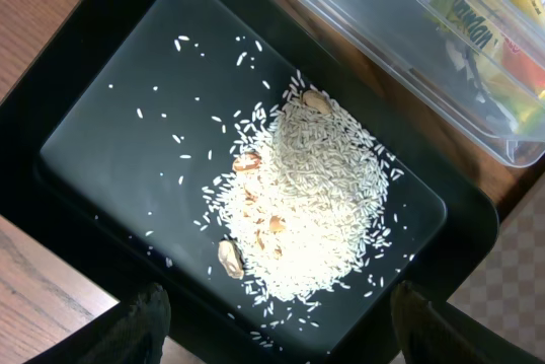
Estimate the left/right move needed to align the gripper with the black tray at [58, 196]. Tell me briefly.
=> Roughly 0.147 metres left.
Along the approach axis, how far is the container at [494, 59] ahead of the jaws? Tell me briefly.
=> Close to 0.110 metres.
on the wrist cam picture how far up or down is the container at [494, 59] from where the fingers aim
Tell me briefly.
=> Target offset 0.056 metres up.
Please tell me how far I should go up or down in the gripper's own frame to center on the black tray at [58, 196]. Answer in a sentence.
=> Shift 0.032 metres down.
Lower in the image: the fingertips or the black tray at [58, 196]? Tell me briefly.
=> In the image, the fingertips appear lower than the black tray at [58, 196].
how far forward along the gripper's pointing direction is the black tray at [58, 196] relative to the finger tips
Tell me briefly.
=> Roughly 0.121 metres ahead of the tips.
